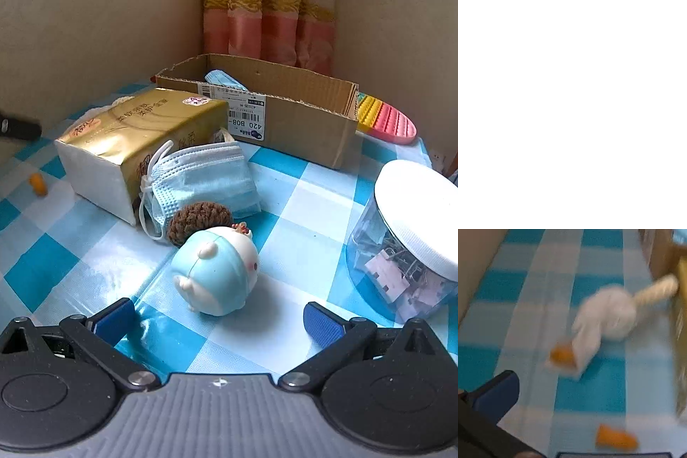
Point (514,240) is how far from the camera, in centimetres? A rough figure will do. Leave out the unit.
=> 38
Estimate the distance between the camera and point (467,249). In centimetres, please. A rough figure will do. Leave out the unit.
=> 28
What's nearer the camera in this picture, point (479,420) or point (502,305)?
=> point (479,420)
How far is point (550,288) from me, looking through this camera, in centimetres? A rough figure will do. Leave out the unit.
=> 31
depth of point (590,382)
In centimetres, please. A rough figure will do. Leave out the unit.
=> 24
Camera distance of point (525,414), in centimetres? A rough figure will do. Leave out the unit.
=> 22
